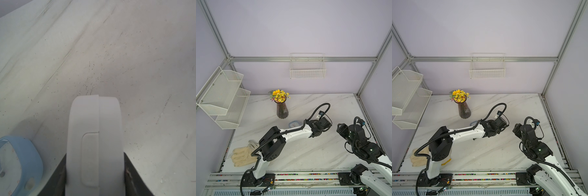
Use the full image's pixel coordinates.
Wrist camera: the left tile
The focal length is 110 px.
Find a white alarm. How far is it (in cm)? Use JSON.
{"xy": [94, 127], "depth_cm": 7.6}
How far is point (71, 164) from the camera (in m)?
0.072
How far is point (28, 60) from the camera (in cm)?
26.4
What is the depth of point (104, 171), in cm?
7.0
